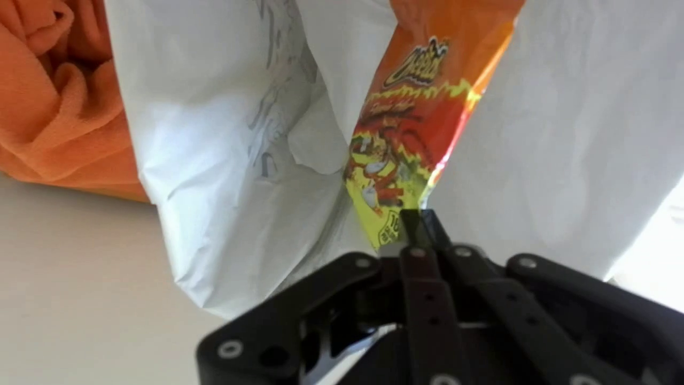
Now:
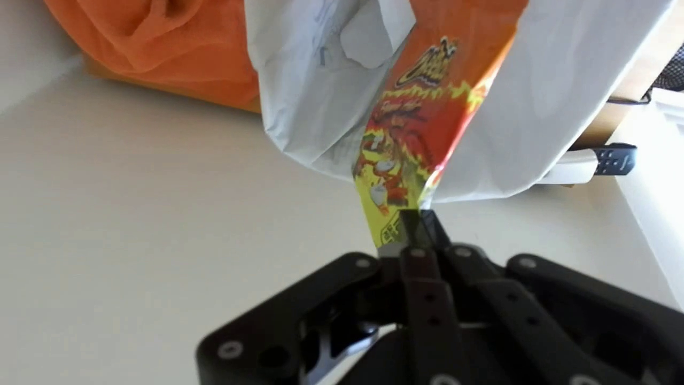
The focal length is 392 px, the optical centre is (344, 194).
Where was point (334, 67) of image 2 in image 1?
[280, 177]
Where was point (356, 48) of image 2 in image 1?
[307, 152]
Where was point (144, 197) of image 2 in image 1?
[47, 334]
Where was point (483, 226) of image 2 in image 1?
hidden
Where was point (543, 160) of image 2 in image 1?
hidden
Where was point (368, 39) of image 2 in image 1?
[321, 141]
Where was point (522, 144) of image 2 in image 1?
hidden
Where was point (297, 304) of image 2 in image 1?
on the gripper
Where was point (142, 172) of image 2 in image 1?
[51, 299]
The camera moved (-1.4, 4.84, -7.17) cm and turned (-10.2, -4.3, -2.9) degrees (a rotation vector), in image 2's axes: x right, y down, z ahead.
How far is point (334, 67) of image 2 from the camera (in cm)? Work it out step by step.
In image 1: (280, 177)
Lens distortion: small
Corrected for the turn = (280, 177) rotated by (10.2, 4.3, 2.9) degrees = (312, 104)
Disparity in y = 104 - 67 = 37 px
Pixels from centre = 104 - 194 = -90 px
Depth = (focal length * move down - pixels from centre * move ahead) / disparity = (392 * 4.84 - (-90) * (-7.17)) / 37 = (1897.28 - 645.3) / 37 = 1251.98 / 37 = 33.8 cm
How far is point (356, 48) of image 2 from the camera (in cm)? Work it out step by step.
In image 1: (307, 152)
Lens distortion: small
Corrected for the turn = (307, 152) rotated by (10.2, 4.3, 2.9) degrees = (340, 78)
Disparity in y = 78 - 48 = 30 px
Pixels from centre = 78 - 194 = -116 px
Depth = (focal length * move down - pixels from centre * move ahead) / disparity = (392 * 4.84 - (-116) * (-7.17)) / 30 = (1897.28 - 831.72) / 30 = 1065.56 / 30 = 35.5 cm
